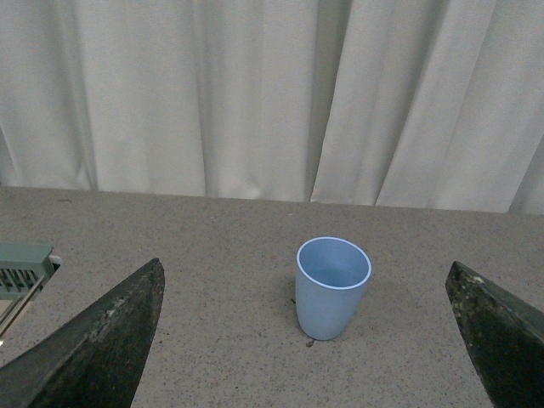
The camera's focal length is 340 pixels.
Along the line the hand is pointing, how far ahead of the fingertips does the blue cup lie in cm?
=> 24.0 centimetres
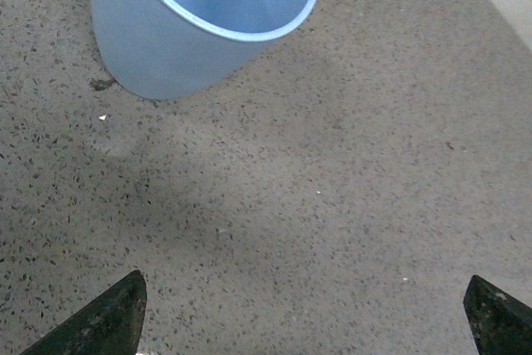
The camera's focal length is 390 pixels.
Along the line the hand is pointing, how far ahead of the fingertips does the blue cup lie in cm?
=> 6.2 centimetres
